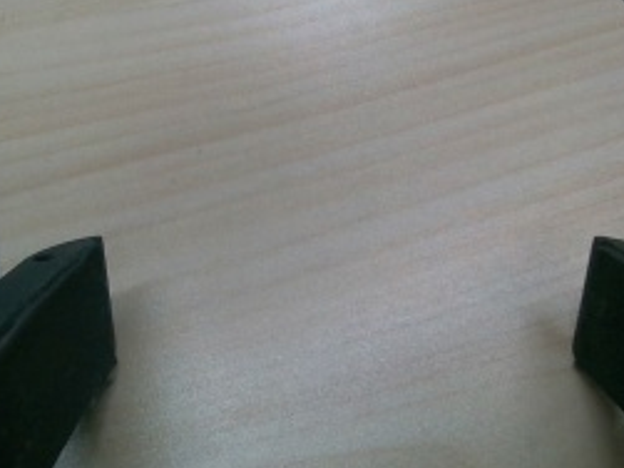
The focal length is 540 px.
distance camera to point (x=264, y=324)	10 cm.
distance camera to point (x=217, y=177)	12 cm.
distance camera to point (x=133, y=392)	10 cm.
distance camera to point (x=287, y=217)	11 cm.
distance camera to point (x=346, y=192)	12 cm.
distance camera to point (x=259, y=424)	9 cm.
